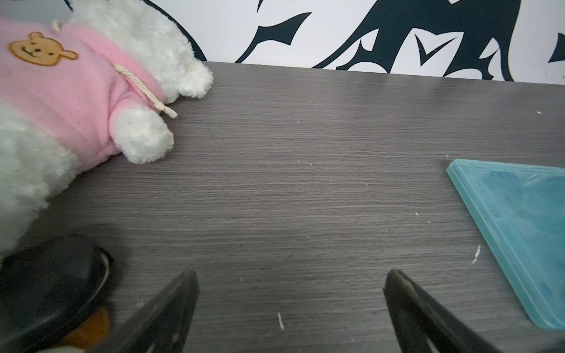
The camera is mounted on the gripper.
Question: Determine whether the light-blue plastic ruler-set tray located at x=513, y=196 is positioned to the right of the gripper in the frame.
[A] Yes
[B] No
Answer: A

Question: Give me the depth of the light-blue plastic ruler-set tray located at x=513, y=196.
[A] 142mm
[B] 228mm
Answer: B

